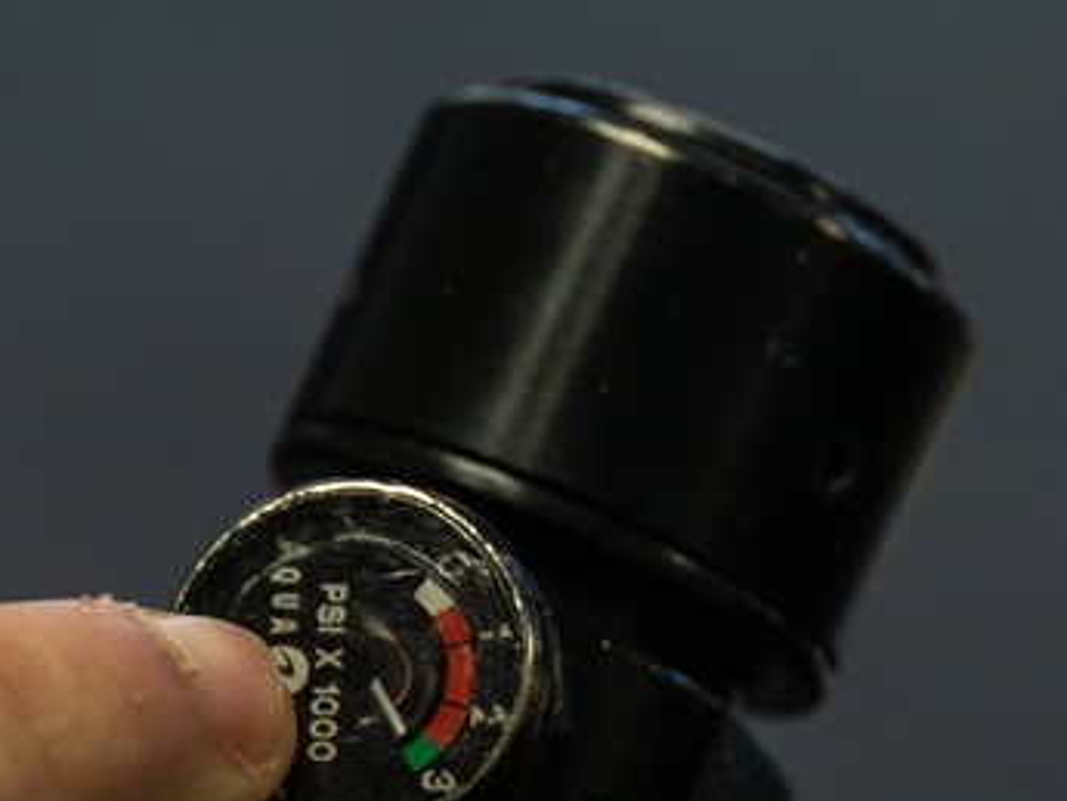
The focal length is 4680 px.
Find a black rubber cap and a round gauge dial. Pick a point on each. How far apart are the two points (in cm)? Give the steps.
Black rubber cap: at (641, 354), depth ≈ 32.4 cm
Round gauge dial: at (385, 654), depth ≈ 31.2 cm
Offset in the image plane ≈ 2.8 cm
Depth offset = 32.4 - 31.2 = 1.2 cm
Straight-line distance = √(offset in the image plane² + depth offset²) = √(2.8² + 1.2²) = 3.0 cm
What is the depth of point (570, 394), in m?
0.32
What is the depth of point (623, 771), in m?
0.32
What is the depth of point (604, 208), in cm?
32.5
